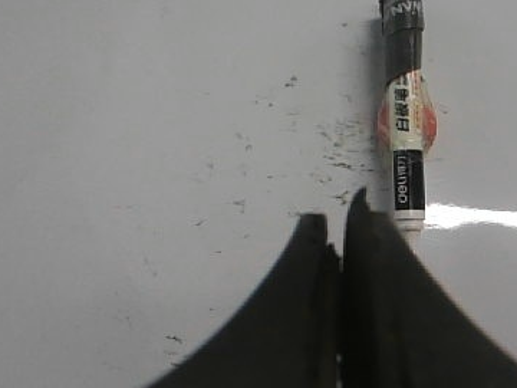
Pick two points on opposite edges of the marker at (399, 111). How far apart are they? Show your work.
True size ≈ 2.7 cm
Opposite edges: (378, 111), (434, 111)
Size in pixels = 434 - 378 = 56 px
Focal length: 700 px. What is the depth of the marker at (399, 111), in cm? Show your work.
Depth = focal length × true size / size in pixels = 700 × 2.7 / 56 = 33.8 cm
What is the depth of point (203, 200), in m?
0.35
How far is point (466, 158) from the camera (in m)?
0.35
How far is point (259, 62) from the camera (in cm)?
36.3
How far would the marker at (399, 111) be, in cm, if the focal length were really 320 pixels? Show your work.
Depth = focal length × true size / size in pixels = 320 × 2.7 / 56 = 15.4 cm
